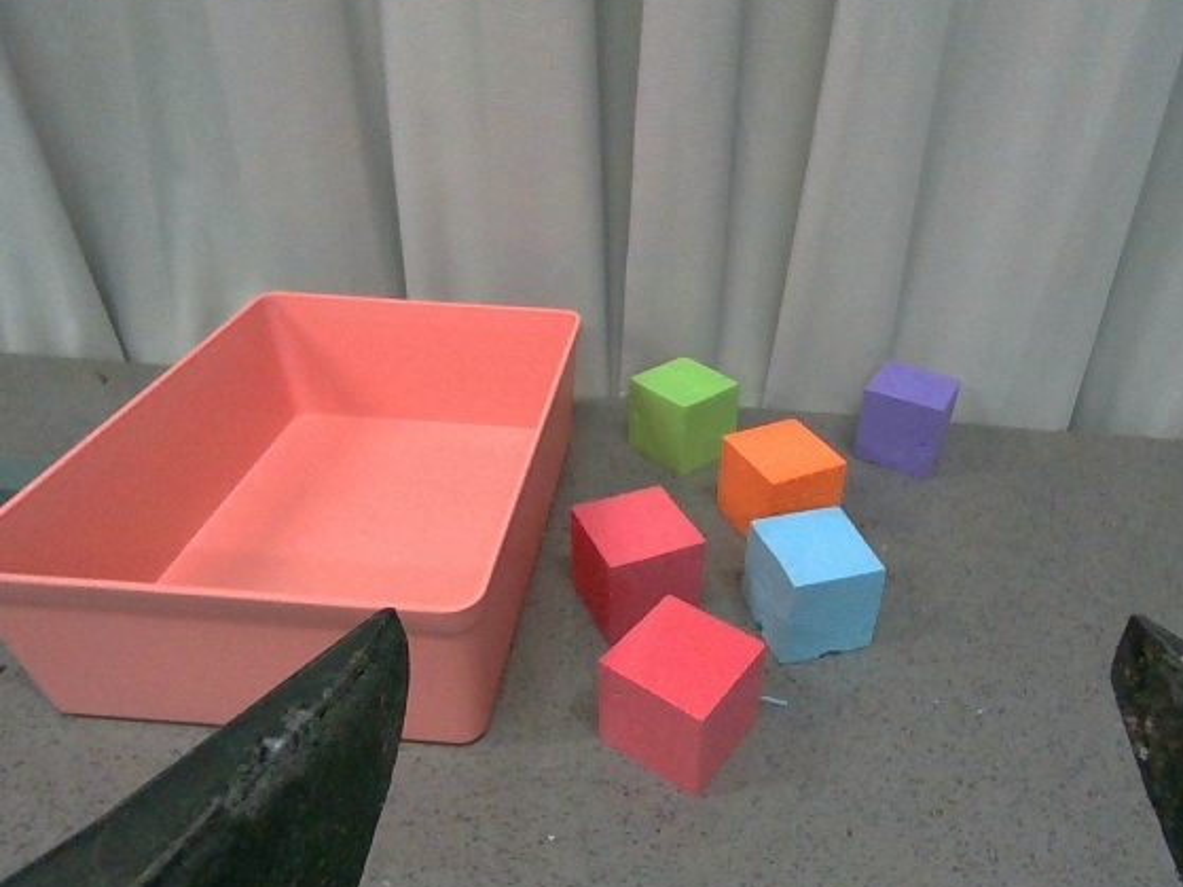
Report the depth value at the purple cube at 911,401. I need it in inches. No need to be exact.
roughly 25 in
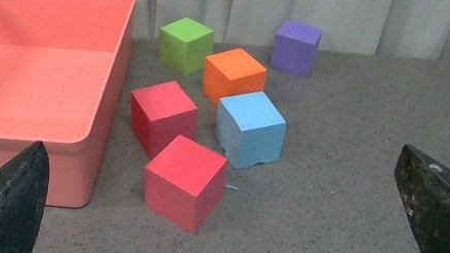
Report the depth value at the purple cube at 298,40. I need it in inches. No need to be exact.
roughly 25 in
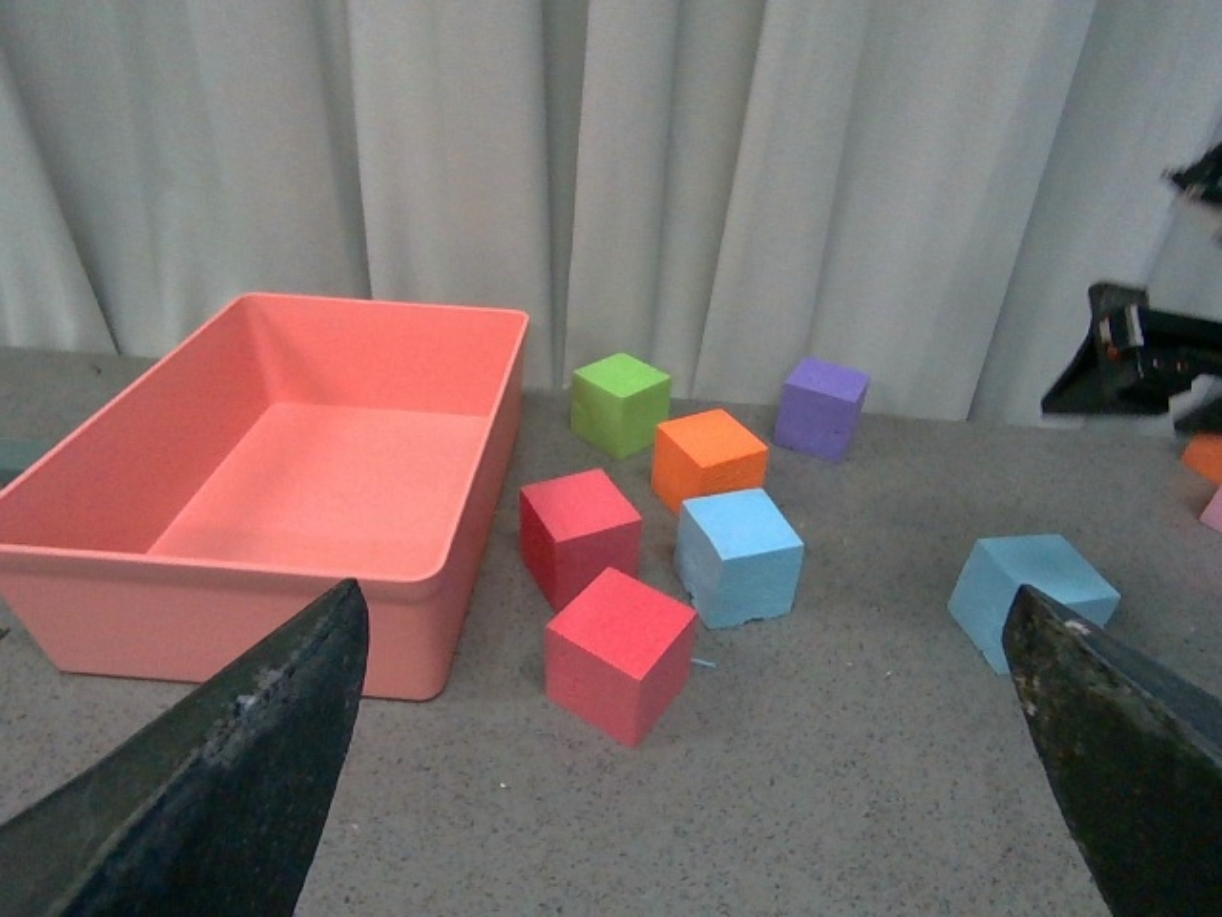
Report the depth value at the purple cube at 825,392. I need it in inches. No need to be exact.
roughly 25 in
